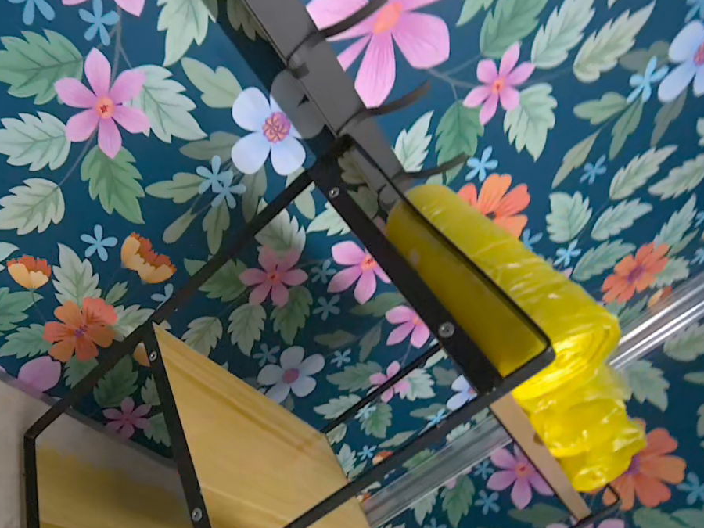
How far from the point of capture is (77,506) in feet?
1.325

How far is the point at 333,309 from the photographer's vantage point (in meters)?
0.635

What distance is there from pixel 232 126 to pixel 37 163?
0.558 feet

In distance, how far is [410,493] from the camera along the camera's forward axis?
2.887ft

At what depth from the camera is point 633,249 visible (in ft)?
2.594

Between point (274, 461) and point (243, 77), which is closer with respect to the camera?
point (274, 461)

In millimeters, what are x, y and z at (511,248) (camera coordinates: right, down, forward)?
(81, -5, 318)

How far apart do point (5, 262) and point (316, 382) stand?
40.1 cm

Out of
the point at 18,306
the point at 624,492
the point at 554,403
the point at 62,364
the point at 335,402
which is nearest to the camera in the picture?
the point at 554,403

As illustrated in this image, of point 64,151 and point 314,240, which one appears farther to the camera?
point 314,240

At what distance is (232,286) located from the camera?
556 mm

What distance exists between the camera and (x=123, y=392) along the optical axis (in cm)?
55.5

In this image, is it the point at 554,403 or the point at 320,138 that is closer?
the point at 554,403

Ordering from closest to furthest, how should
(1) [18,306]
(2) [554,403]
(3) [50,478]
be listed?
(2) [554,403] < (3) [50,478] < (1) [18,306]

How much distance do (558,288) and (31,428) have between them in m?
0.412

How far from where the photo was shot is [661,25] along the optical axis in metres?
0.601

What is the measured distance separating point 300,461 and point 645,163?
50.0 centimetres

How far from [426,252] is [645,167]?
47.8cm

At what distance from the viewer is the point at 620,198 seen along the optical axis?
0.725m

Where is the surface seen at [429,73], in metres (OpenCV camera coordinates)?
(0.059, -0.154, 0.528)

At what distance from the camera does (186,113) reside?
44.7 cm

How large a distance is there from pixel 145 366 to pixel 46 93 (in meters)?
0.288

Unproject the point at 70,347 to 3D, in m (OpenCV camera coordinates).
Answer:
(-0.295, 0.079, 0.496)
